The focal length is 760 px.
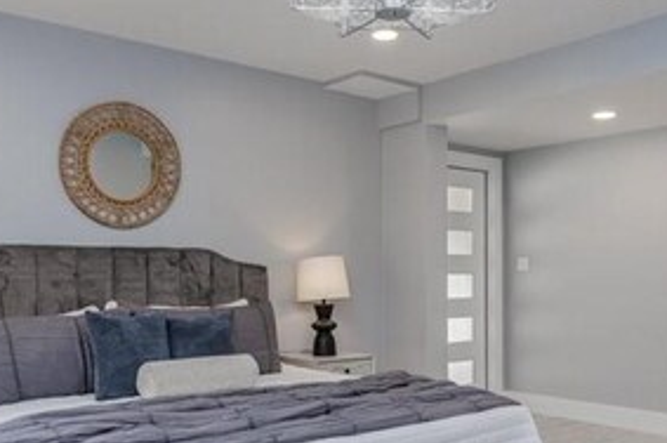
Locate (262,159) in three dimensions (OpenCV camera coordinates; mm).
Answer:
(-454, -394, 4967)

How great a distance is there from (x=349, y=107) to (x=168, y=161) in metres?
1.55

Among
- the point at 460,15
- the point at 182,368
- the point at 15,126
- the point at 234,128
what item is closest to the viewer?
the point at 460,15

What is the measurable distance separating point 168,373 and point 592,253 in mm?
3896

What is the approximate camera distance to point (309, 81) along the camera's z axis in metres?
5.24

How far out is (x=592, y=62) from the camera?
14.0ft

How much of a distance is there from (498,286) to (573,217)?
34.9 inches

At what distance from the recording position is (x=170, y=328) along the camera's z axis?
3.58 meters

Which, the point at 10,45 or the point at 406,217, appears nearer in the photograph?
the point at 10,45

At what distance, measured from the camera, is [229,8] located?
12.6 feet

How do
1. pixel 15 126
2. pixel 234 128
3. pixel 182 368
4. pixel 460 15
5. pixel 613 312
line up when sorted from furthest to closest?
pixel 613 312, pixel 234 128, pixel 15 126, pixel 182 368, pixel 460 15

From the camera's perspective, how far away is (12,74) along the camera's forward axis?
3975mm

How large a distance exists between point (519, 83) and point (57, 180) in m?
2.72

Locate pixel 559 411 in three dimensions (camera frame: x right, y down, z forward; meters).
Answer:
(1.84, 1.55, 6.12)

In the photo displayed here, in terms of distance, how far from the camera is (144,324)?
3.50 metres

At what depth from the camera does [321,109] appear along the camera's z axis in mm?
5313

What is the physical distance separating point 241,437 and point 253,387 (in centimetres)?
96

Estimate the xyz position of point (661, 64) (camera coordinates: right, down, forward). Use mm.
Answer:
(1674, -793, 3933)

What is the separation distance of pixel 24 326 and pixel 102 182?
107cm

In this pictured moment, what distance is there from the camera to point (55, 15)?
397 centimetres

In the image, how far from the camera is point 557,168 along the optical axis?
20.6ft

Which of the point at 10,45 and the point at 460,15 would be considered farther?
the point at 10,45

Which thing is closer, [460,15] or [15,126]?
[460,15]
